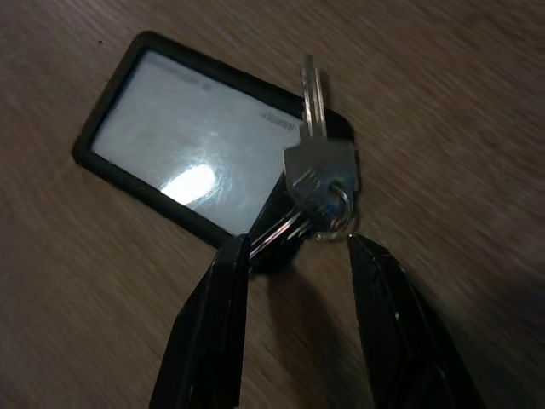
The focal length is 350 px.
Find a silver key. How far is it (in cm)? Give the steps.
Pixel: (320, 168)
Endpoints: (321, 83), (321, 231)
Span in the image = 231 - 83 = 148 px
Actual span ≈ 5.6 cm
Distance = focal length · actual span / span in the image = 350 · 5.6 / 148 = 13.2 cm
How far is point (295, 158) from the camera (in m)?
0.126
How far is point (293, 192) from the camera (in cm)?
12.5
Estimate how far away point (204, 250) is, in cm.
13.6
